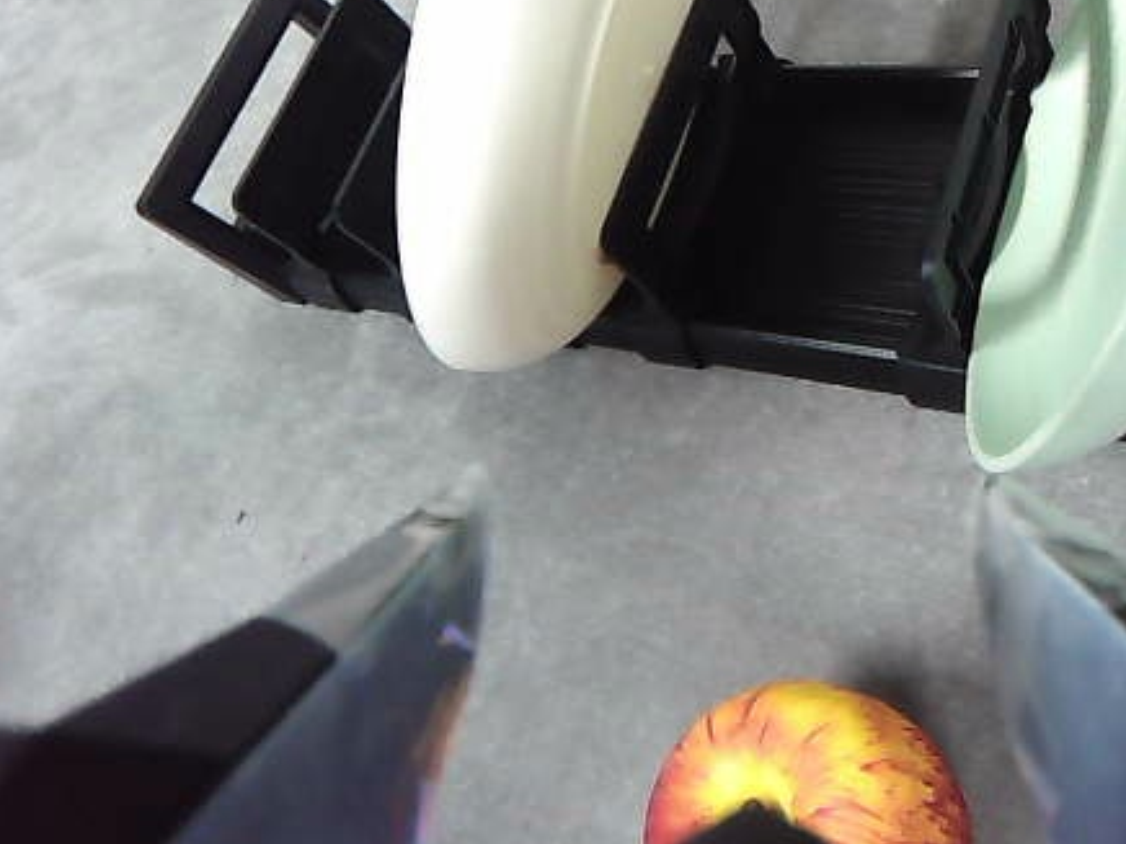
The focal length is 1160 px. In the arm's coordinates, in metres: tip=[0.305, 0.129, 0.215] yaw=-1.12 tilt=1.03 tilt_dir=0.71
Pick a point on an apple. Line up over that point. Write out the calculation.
Apple: pixel (809, 780)
Where the gripper would land: (1053, 824)
Gap right in the picture ≈ -0.041 m
Gap up in the picture ≈ 0.001 m
Picture right, in the arm's axes = (cos(yaw), sin(yaw)) = (cos(-1.12), sin(-1.12)) = (0.436, -0.900)
Picture up, in the arm's axes = (-sin(yaw), cos(yaw)) = (0.900, 0.436)
Move = gap right × picture right + gap up × picture up = -0.041 × (0.436, -0.900) + 0.001 × (0.900, 0.436) = (-0.017, 0.037) m
New position = tip + move = (0.305, 0.129) + (-0.017, 0.037) = (0.288, 0.166) m
Distance to move = √((-0.017)² + 0.037²) = 0.041 m
Lined up before the move (within 0.02 m)? 0.041 ≥ 0.02, so no
